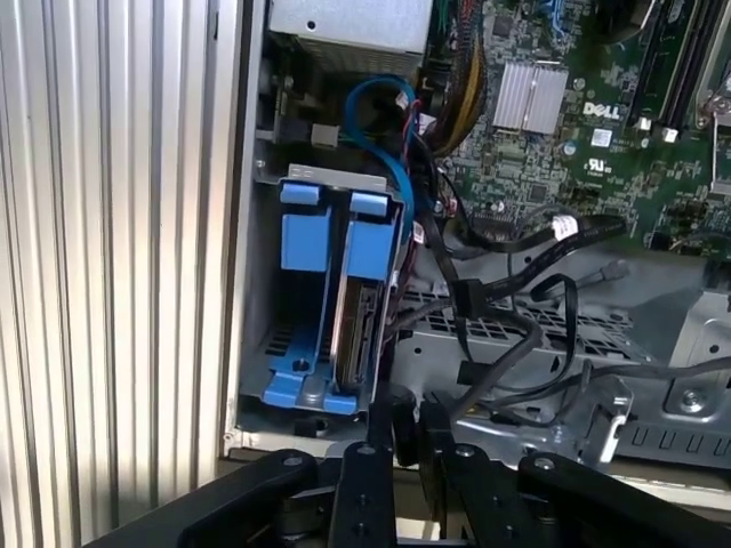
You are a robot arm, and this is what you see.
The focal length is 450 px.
Between point (41, 323) and point (595, 202), the nearer to the camera turns out to be point (595, 202).
Point (266, 106) has a depth from the camera of 205 mm.
The distance from the camera to point (254, 449) exceeds that to point (258, 118) by 39 mm.
